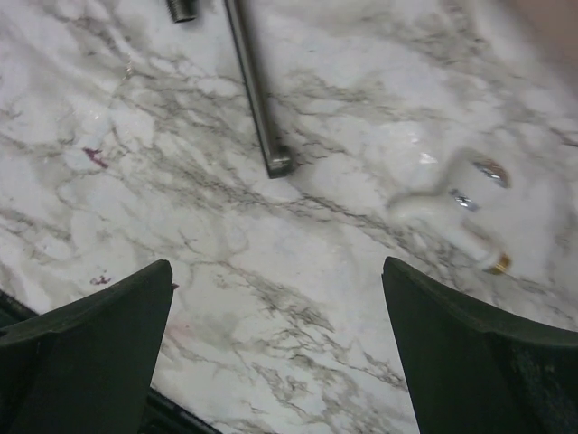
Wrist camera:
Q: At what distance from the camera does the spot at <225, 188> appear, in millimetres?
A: It's roughly 324 millimetres from the lens.
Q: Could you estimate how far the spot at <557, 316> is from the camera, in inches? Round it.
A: Close to 13 inches.
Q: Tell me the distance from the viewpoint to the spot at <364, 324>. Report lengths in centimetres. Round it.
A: It's about 36 centimetres away.
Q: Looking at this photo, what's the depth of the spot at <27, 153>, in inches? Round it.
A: Depth: 13 inches.
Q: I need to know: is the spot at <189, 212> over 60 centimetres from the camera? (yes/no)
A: No.
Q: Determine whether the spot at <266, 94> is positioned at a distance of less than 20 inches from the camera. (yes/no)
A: Yes.
